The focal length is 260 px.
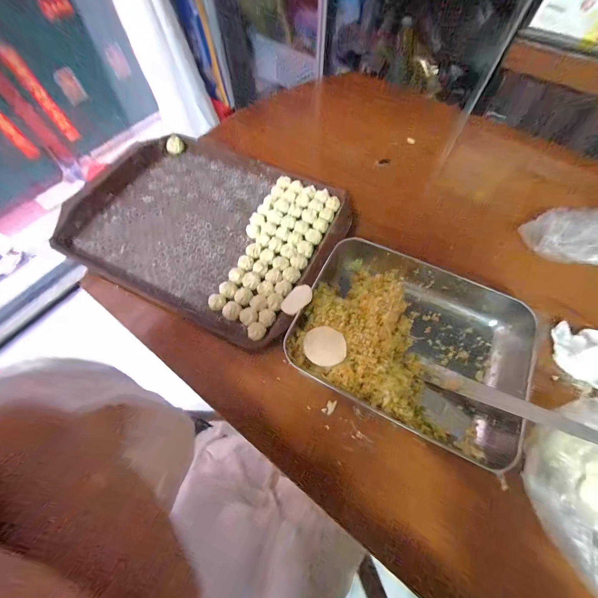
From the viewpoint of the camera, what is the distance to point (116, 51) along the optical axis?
1300mm

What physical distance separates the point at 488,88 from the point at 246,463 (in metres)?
0.96

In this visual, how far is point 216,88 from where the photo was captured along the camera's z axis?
1076 millimetres

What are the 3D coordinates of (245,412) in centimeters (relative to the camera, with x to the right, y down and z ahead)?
(-6.5, 13.7, 31.4)

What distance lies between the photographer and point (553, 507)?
9.61 inches

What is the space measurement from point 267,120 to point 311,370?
1.894ft

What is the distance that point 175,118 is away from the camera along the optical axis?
1.17 meters

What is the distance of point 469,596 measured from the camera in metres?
0.24

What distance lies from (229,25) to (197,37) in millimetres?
128

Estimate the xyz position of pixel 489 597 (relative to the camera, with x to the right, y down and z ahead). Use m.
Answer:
(0.173, 0.271, 0.236)

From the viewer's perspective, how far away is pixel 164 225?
1.389 ft

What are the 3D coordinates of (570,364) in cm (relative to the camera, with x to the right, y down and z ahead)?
(32.7, 7.8, 31.4)

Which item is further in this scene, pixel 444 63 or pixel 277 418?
pixel 444 63

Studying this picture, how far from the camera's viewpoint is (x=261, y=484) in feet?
1.53

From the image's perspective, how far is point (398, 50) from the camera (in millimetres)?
736

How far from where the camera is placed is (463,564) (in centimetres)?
25.3

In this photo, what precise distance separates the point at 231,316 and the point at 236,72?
3.968 ft

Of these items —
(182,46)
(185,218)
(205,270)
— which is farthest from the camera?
(182,46)

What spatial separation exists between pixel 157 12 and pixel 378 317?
1288 mm

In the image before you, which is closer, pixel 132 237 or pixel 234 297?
pixel 234 297

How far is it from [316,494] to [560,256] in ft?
1.44

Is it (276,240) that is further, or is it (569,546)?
(276,240)

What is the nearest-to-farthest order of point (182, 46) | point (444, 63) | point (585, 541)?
1. point (585, 541)
2. point (444, 63)
3. point (182, 46)
